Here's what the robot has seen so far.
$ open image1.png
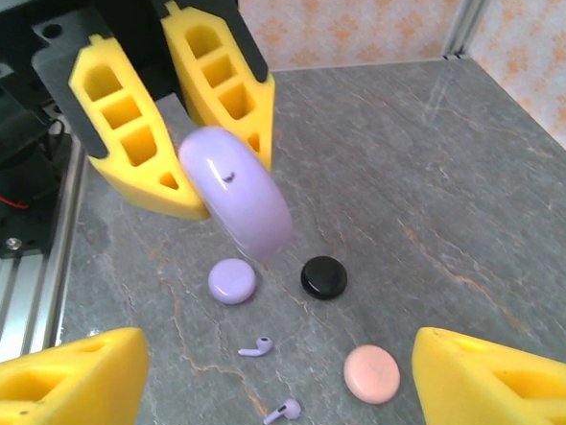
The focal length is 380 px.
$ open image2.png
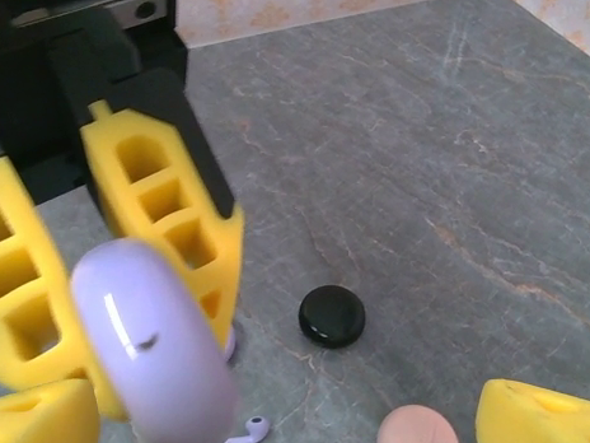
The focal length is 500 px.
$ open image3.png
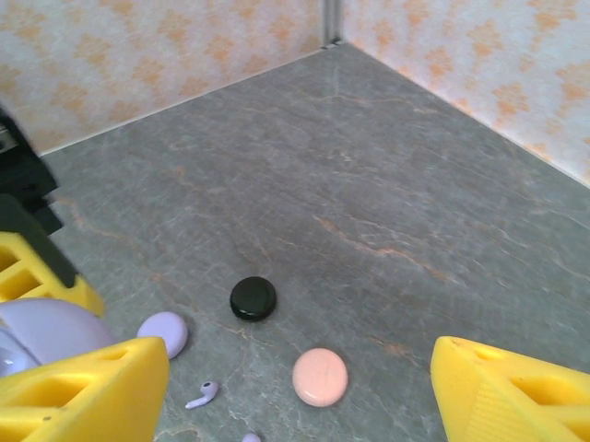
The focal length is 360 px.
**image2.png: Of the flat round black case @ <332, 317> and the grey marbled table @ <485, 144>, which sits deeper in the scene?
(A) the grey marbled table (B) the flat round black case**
A

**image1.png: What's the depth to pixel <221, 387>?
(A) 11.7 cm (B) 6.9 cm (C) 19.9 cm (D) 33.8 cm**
D

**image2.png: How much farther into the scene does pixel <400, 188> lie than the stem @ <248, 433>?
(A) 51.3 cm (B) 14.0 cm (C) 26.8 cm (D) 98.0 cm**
B

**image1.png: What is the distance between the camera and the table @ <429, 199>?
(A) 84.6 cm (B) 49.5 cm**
B

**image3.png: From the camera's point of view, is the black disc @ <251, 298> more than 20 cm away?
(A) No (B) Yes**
B

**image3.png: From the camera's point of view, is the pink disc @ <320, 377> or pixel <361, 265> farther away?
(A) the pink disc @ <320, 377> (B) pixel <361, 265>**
B

